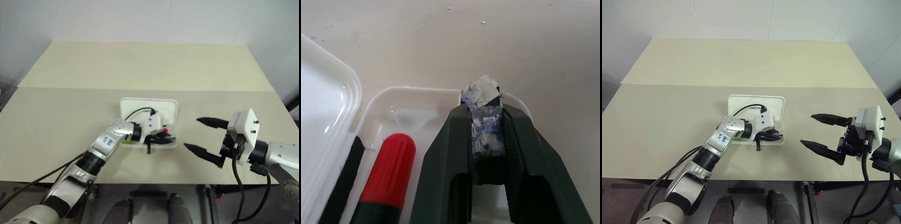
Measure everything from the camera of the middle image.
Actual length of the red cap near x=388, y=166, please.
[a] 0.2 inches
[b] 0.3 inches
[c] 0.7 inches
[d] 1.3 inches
[d] 1.3 inches
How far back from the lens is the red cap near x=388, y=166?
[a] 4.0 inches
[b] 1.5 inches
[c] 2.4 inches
[a] 4.0 inches
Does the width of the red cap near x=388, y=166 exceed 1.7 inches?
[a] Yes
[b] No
[b] No
